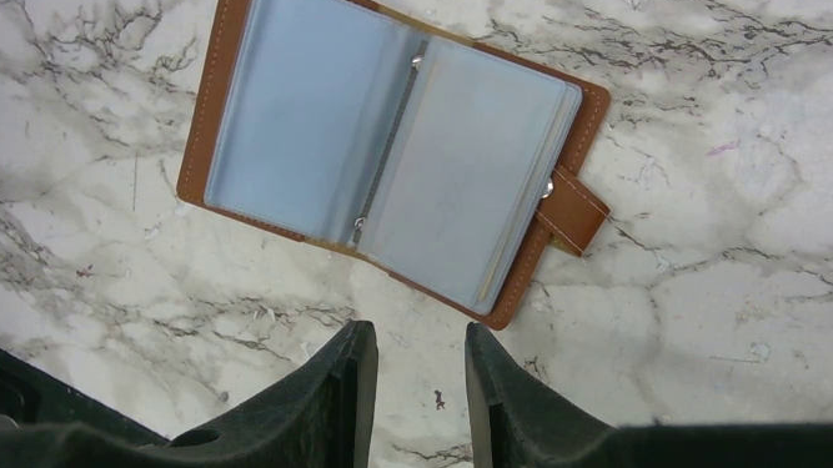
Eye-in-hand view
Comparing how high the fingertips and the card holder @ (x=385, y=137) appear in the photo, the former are lower.
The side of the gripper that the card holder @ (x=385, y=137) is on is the left.
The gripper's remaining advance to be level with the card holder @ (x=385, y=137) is 4in.
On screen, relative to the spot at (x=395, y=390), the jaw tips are higher.
